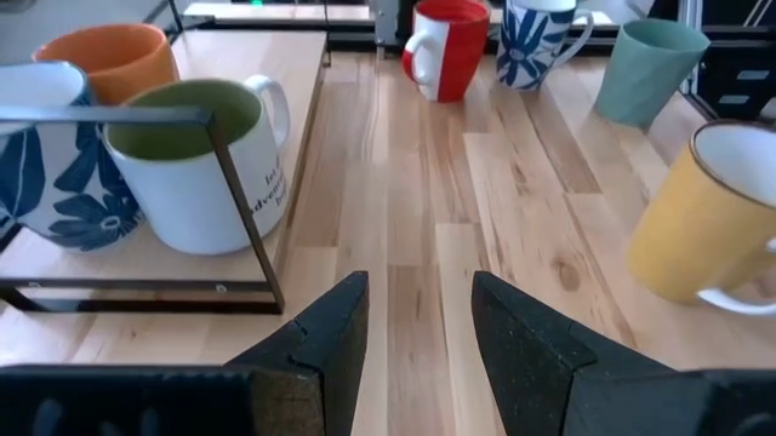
Q: Tearing strips off a print of this image starting at its top, which of the yellow mug located at (705, 235) or the orange mug located at (123, 52) is torn away first?
A: the orange mug
Q: Splitting the picture with one vertical line so the orange mug located at (123, 52) and the yellow mug located at (705, 235) land on different sides, which side gets the orange mug located at (123, 52): right or left?
A: left
Q: Once the image is turned upside down by a half-turn rotation, is the yellow mug located at (705, 235) on the left or right of the orange mug located at (123, 52)?
A: left
Q: If a loop walks image rows from top to bottom, which of the yellow mug located at (705, 235) or the orange mug located at (123, 52) does it hit last?
A: the yellow mug
